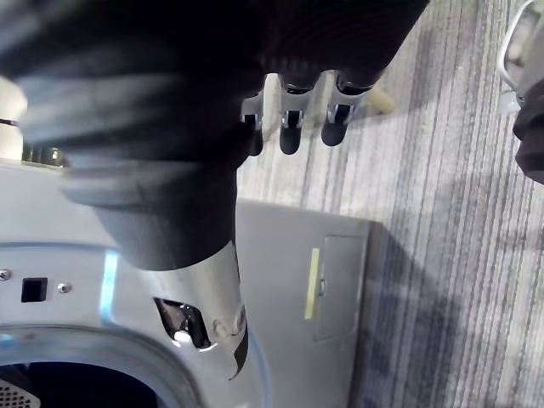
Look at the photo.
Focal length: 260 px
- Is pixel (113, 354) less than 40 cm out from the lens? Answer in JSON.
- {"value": true}
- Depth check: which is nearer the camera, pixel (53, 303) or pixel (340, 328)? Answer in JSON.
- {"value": "pixel (53, 303)"}
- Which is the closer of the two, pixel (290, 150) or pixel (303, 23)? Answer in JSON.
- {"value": "pixel (303, 23)"}
